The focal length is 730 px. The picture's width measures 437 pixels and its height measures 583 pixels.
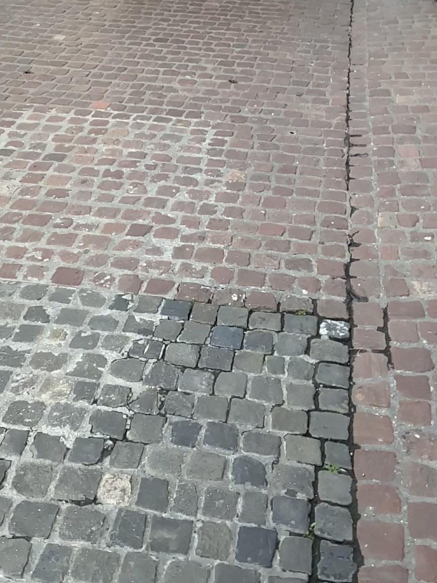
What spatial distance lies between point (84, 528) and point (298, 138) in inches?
90.6

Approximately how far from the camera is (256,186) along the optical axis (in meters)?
3.08

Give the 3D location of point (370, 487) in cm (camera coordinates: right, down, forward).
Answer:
(37, 47, 183)

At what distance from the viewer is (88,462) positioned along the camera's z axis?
1853 mm

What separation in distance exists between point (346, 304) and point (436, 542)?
34.9 inches

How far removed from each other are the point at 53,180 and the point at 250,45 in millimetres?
2094

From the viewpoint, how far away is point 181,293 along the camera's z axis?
8.02 feet

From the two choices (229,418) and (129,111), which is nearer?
(229,418)

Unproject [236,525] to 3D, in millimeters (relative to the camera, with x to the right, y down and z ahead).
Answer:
(39, 532, 1729)

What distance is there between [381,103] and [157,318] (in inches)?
83.4

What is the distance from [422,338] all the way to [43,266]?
50.6 inches

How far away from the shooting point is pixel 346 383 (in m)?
2.12

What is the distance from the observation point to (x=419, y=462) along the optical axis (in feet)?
6.17

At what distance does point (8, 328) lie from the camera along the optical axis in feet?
7.44

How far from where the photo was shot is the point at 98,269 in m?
2.55

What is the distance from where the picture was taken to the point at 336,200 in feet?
9.80

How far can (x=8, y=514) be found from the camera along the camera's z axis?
171 cm

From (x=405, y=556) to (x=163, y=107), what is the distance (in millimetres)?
2675

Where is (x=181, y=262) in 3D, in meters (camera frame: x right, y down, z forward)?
(-0.13, -0.10, 2.59)
